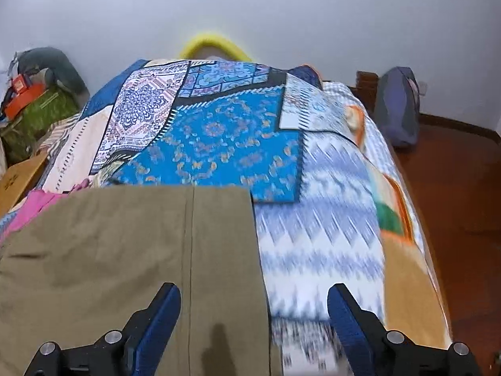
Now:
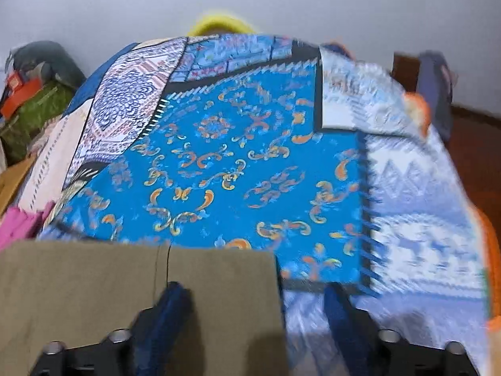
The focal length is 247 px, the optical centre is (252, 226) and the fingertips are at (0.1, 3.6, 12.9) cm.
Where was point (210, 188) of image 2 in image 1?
[214, 161]
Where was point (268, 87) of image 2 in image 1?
[249, 104]
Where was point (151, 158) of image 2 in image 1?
[175, 146]
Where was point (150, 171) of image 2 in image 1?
[175, 153]
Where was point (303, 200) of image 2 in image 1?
[265, 165]
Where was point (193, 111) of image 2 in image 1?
[198, 119]
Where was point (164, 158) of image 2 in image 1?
[184, 146]
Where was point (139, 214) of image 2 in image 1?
[171, 176]
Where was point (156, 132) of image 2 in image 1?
[175, 131]
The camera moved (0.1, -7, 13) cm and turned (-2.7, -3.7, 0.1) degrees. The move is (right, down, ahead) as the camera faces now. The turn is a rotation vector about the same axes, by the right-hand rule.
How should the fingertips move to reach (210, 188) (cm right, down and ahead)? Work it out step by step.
In image 1: (214, 161)
Lens distortion: too large to triangulate
Depth by eye ~ 17.9 cm
Right of the camera = (x - centre x) * depth / focal length = (210 - 252) * 17.9 / 247 = -3.0 cm
Down from the camera = (y - centre y) * depth / focal length = (188 - 226) * 17.9 / 247 = -2.8 cm
From the fingertips = (right, down, depth) - fingertips = (-3.0, -2.8, 17.9) - (0.1, 3.6, 12.9) = (-3.1, -6.4, 5.0) cm
If I closed now, would that point be between the fingertips? no
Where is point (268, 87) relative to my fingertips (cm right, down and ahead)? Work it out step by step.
In image 1: (249, 104)
Lens distortion: too large to triangulate
Depth by eye ~ 24.7 cm
Right of the camera ~ 1.8 cm
Down from the camera ~ -15.7 cm
From the fingertips = (right, down, depth) - fingertips = (1.8, -15.7, 24.7) - (0.1, 3.6, 12.9) = (1.7, -19.3, 11.8) cm
If I closed now, would that point be between the fingertips? no
